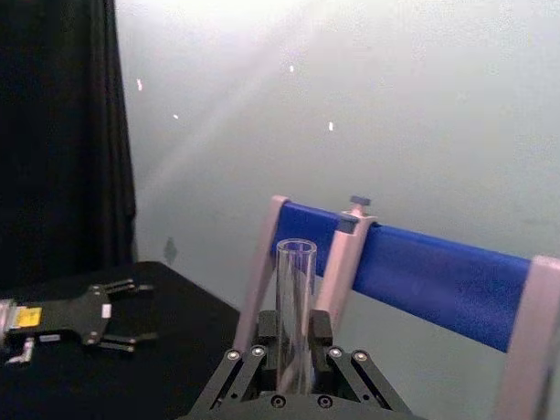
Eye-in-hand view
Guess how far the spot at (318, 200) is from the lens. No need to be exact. ~21 inches
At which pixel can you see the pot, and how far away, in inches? I can't spot any pot.
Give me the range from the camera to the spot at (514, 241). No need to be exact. ~14 inches
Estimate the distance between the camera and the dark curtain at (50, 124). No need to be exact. ~35 inches
